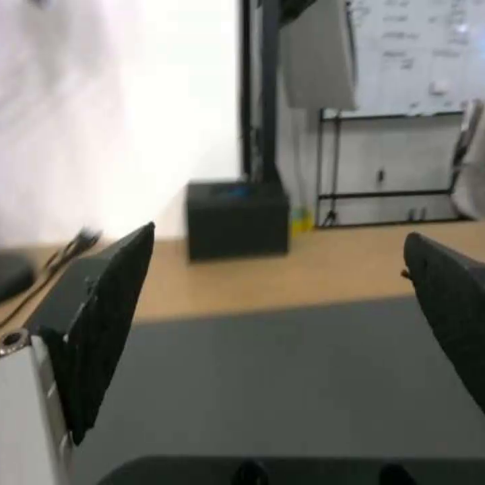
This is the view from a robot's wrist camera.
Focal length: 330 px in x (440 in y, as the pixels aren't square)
* **the black box tip-to-tip length:** 19.3 cm
* **distance camera to the black box:** 62.6 cm
